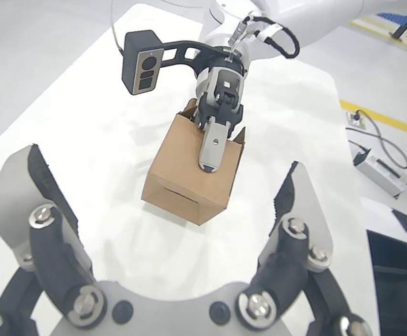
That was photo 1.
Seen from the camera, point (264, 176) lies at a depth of 15.9 inches.
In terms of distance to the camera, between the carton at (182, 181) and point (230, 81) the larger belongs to point (230, 81).
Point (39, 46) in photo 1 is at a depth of 49.3 inches.
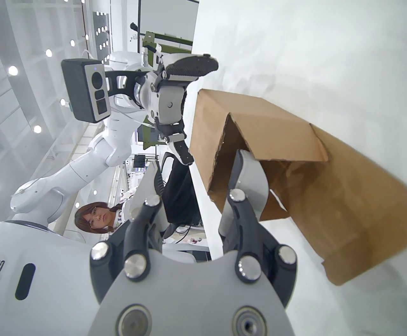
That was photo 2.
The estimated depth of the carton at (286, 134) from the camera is 4.4 inches.
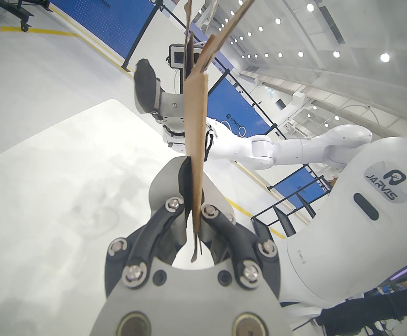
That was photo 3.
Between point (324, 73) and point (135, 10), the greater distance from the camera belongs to point (324, 73).
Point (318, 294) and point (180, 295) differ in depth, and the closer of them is point (180, 295).
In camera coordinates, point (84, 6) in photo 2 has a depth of 179.1 inches.
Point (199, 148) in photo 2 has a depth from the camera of 6.5 inches.
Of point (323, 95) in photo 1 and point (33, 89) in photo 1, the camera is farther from point (33, 89) in photo 1.
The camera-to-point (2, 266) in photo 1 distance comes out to 8.8 inches.
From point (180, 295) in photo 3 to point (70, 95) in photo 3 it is 73.4 inches.
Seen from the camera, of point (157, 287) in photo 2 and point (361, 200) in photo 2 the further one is point (361, 200) in photo 2.
